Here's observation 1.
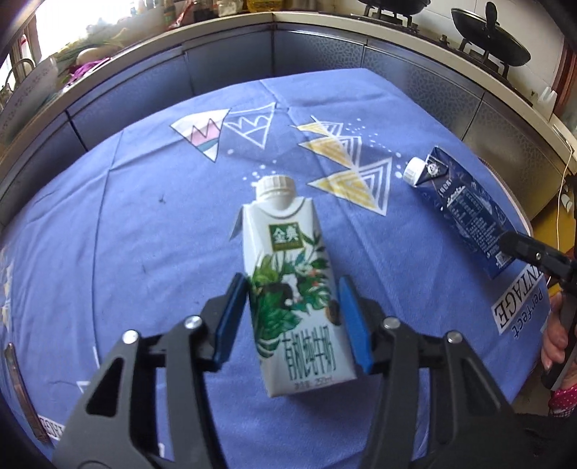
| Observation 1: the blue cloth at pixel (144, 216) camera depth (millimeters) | 189 |
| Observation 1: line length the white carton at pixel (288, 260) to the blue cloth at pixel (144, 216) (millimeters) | 166 |
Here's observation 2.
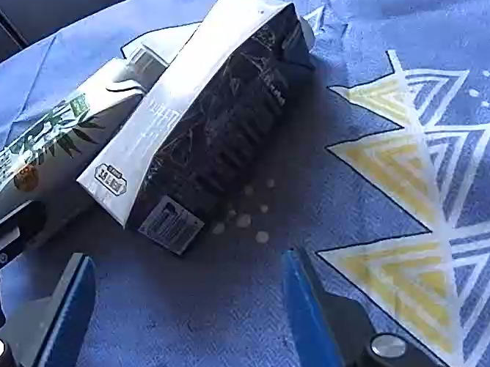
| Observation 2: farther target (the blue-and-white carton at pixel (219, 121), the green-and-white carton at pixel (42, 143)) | green-and-white carton |
